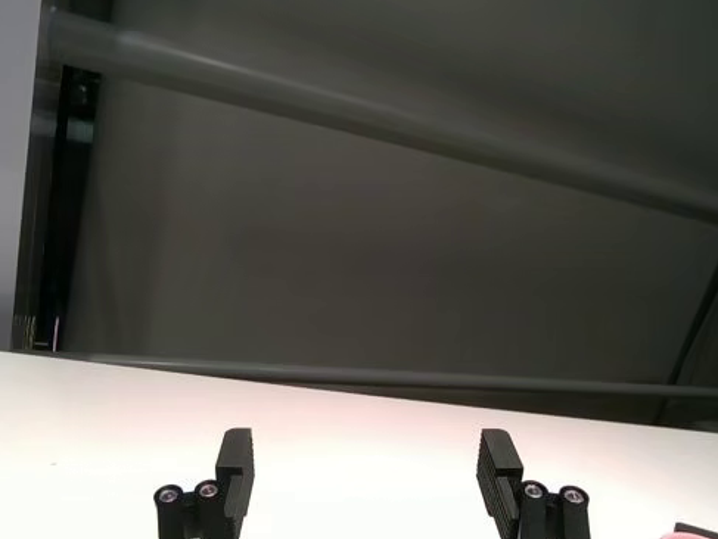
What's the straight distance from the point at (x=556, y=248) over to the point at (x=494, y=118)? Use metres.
roughly 0.289 metres

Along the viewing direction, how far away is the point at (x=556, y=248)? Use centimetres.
roughly 109.5 centimetres

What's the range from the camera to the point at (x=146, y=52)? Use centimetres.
roughly 54.5 centimetres

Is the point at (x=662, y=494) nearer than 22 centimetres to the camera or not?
no

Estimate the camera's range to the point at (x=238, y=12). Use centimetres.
roughly 76.7 centimetres

